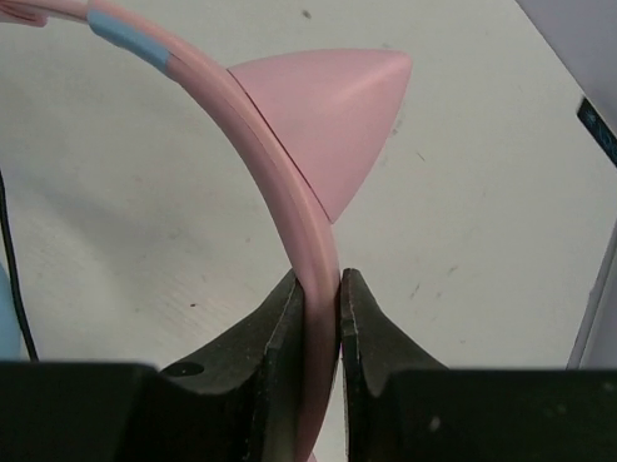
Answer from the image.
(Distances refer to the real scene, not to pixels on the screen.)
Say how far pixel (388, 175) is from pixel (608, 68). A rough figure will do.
Approximately 31 cm
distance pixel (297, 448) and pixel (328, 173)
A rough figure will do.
Approximately 7 cm
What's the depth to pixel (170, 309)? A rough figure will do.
Approximately 30 cm
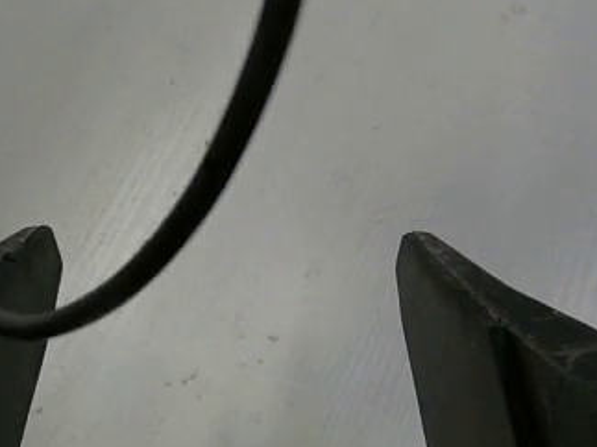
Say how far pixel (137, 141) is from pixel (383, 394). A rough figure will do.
Approximately 15 cm
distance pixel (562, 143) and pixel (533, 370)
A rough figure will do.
Approximately 23 cm
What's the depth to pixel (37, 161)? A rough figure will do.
Approximately 31 cm
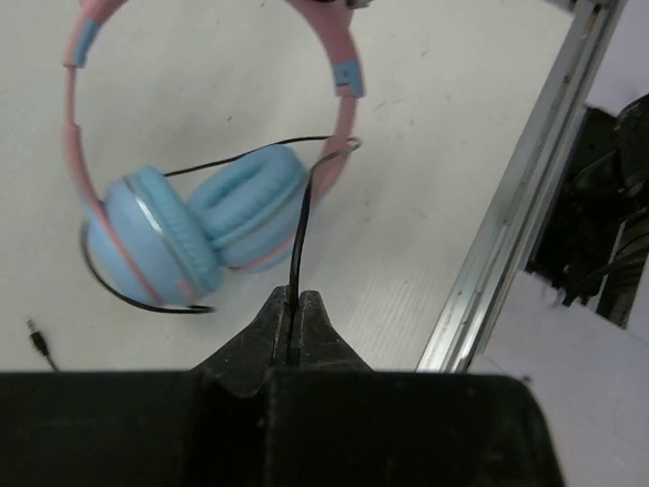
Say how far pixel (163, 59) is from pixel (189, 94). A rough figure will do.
Approximately 4 cm
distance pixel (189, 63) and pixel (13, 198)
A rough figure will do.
Approximately 20 cm
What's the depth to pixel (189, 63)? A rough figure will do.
Approximately 42 cm
